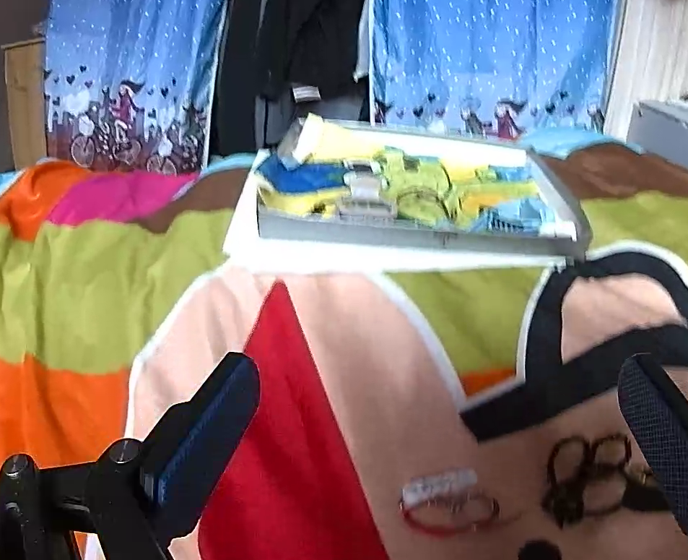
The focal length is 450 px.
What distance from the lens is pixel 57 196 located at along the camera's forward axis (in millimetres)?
565

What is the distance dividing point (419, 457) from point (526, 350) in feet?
0.452

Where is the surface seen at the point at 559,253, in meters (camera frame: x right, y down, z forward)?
(0.222, -0.025, 0.421)

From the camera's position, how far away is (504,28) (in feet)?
3.033

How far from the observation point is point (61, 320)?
0.373 meters

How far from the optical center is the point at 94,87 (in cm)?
105.2

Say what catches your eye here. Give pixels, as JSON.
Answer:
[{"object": "red bracelet", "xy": [447, 512]}, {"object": "clear organizer box", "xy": [419, 194]}, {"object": "bedspread", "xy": [35, 307]}]

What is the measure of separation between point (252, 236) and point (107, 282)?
159mm

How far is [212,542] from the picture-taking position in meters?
0.223

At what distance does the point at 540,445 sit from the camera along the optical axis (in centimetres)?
31.5

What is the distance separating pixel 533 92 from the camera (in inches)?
37.85

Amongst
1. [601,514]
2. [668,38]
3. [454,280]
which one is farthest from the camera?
[668,38]

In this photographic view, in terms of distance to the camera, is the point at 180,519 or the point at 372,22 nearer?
the point at 180,519

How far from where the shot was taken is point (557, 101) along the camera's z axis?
0.956m

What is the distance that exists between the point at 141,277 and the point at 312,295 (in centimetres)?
17.1

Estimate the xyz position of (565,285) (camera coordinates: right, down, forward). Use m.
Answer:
(0.217, 0.009, 0.399)

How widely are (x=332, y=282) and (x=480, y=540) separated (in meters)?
0.251

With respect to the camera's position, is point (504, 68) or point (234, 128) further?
point (234, 128)
